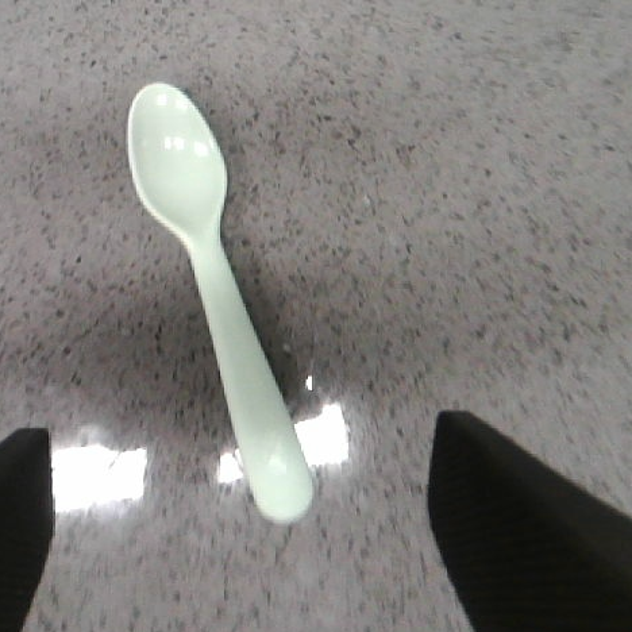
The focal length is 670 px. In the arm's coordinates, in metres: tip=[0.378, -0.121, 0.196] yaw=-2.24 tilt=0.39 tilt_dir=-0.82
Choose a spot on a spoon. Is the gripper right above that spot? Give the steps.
Spoon: at (174, 154)
Where the gripper would land: (210, 381)
Error right in the image ≈ -0.014 m
Error up in the image ≈ 0.079 m
Image right, in the arm's axes = (cos(yaw), sin(yaw)) = (cos(-2.24), sin(-2.24)) = (-0.620, -0.784)
Image up, in the arm's axes = (-sin(yaw), cos(yaw)) = (0.784, -0.620)
Move = error right · image right + error up · image up = -0.014 · (-0.620, -0.784) + 0.079 · (0.784, -0.620) = (0.071, -0.038) m
New position = tip + move = (0.378, -0.121) + (0.071, -0.038) = (0.449, -0.159) m
Length of the move = √(0.071² + (-0.038)²) = 0.081 m
Lined up (within 0.02 m)? 0.081 ≥ 0.02, so no
